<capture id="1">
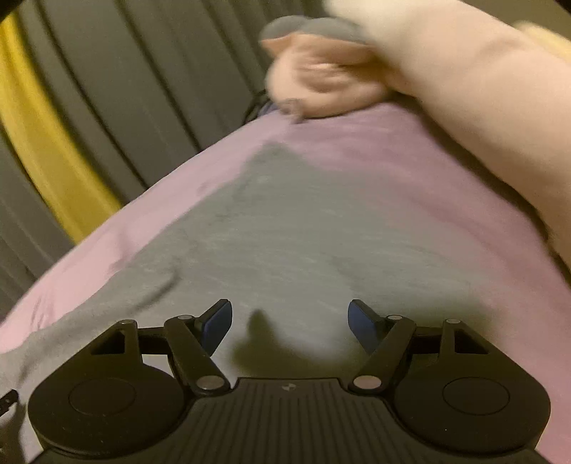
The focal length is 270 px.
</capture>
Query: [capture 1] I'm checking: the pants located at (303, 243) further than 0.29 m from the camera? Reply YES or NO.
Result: NO.
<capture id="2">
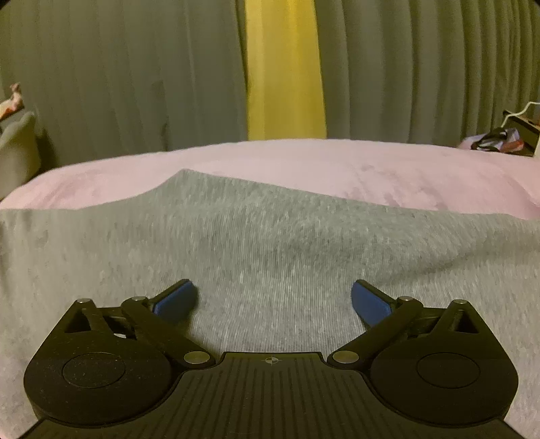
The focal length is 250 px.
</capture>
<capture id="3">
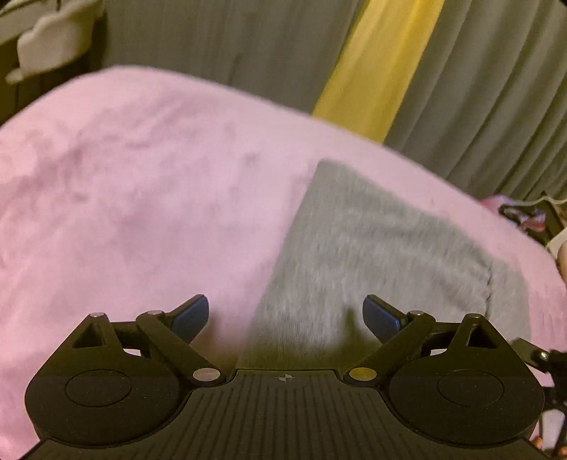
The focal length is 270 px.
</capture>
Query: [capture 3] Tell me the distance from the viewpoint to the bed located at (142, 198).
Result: The depth is 0.249 m.
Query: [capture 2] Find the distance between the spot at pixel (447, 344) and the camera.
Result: Roughly 0.057 m from the viewpoint.
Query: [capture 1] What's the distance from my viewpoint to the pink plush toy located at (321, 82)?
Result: It's roughly 0.327 m from the lens.
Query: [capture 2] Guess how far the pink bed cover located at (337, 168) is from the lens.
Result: Roughly 0.282 m from the viewpoint.
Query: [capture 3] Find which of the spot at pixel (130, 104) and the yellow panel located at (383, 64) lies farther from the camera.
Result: The yellow panel located at (383, 64), by depth.
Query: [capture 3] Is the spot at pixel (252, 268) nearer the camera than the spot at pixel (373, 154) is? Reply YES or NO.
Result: YES.
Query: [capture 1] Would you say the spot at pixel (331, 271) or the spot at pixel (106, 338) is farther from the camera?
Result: The spot at pixel (331, 271) lies farther out.
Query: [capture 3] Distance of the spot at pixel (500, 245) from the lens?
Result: Looks like 0.417 m.
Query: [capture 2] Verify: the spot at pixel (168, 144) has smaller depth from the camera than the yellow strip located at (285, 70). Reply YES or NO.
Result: NO.
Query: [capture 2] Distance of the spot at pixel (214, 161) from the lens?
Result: 0.321 m or so.
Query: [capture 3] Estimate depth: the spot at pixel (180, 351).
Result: Estimated at 0.072 m.
